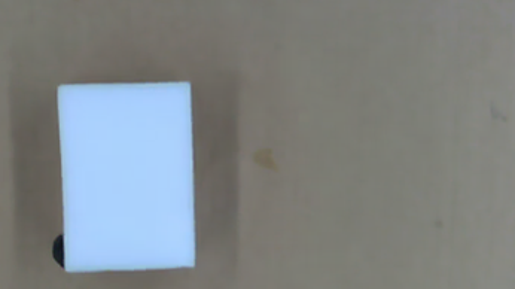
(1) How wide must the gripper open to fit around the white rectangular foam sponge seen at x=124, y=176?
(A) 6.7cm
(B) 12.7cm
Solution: A
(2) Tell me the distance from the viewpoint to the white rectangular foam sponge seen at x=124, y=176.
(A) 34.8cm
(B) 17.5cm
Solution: A
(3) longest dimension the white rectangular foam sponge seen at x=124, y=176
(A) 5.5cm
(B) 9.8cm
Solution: B
